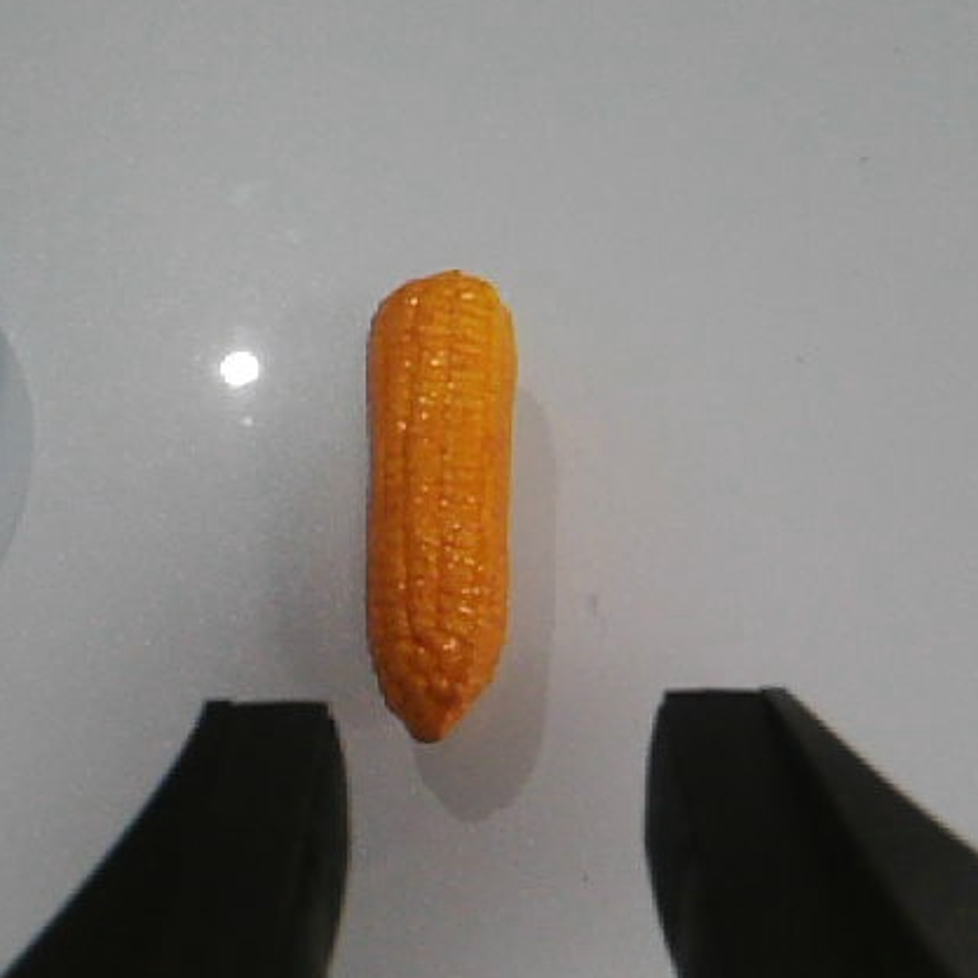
Before I go further, how long is the corn in inches?
5.3
Quick one: is the corn under 3.5 inches wide? Write 1 for yes and 0 for no.
1
From the camera, how far is the corn in inches?
12.2
